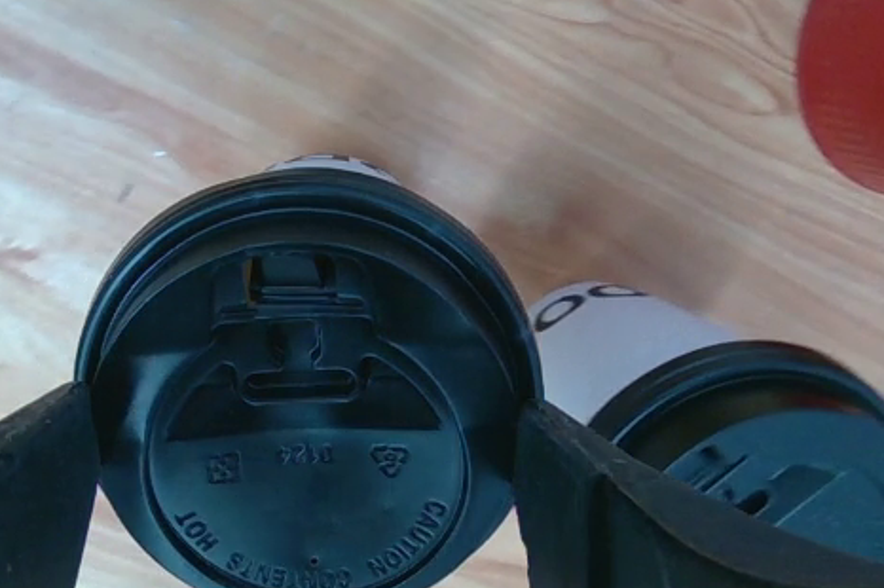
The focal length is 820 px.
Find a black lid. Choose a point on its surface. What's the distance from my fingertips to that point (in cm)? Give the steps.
Where the fingertips would meet: pixel (304, 407), depth ~ 14.9 cm
Black lid: pixel (308, 365), depth ~ 13.8 cm
Ahead = object depth - fingertip depth = 13.8 - 14.9 = -1.1 cm
Right of the fingertips ~ 0.1 cm
Down from the fingertips ~ -0.8 cm
Straight-line distance = sqrt(ahead**2 + right**2 + down**2) = sqrt((-1.1)**2 + 0.1**2 + (-0.8)**2) = 1.4 cm
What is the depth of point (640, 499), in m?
0.091
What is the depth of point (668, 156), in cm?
27.9
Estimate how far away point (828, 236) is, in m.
0.292
